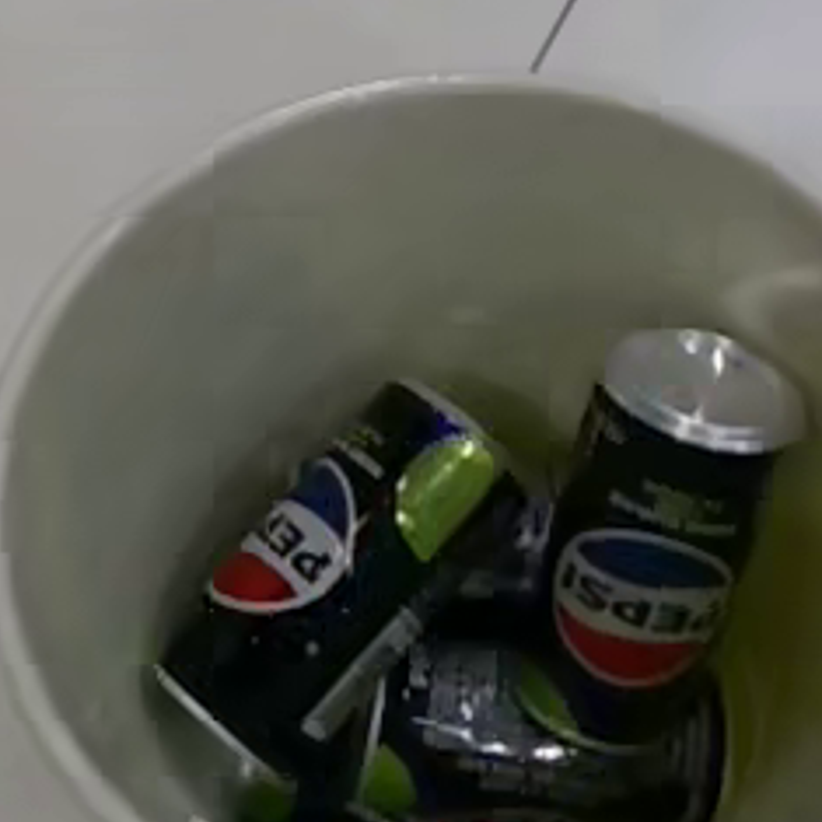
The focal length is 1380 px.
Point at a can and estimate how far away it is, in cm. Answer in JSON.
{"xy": [365, 547], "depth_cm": 35.2}
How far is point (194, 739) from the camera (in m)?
0.376
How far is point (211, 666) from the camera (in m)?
0.355
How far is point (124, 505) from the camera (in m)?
0.351
